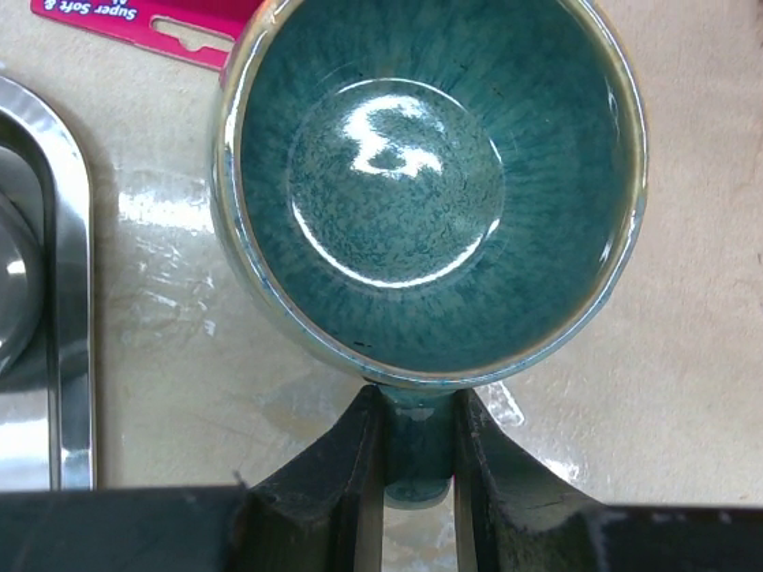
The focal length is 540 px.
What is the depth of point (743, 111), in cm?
21.0
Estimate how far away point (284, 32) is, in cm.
11.2
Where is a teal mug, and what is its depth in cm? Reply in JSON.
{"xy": [429, 163], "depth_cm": 14.8}
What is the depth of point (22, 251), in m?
0.158
